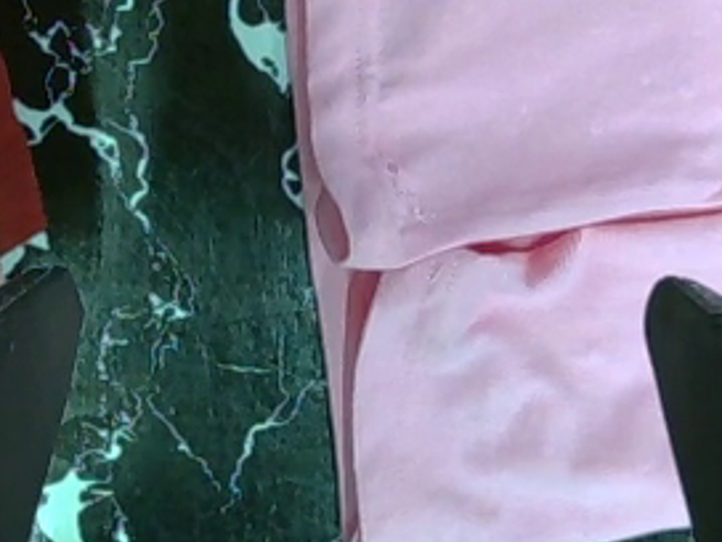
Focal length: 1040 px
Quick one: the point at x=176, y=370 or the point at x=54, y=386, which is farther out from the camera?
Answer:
The point at x=176, y=370.
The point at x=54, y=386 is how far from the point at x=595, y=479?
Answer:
Approximately 21.9 centimeters.
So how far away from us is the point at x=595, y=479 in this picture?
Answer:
Approximately 32.3 centimeters.
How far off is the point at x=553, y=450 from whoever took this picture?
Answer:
Approximately 32.0 centimeters.
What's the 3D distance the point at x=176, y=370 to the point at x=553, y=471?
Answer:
Approximately 11.8 centimeters.
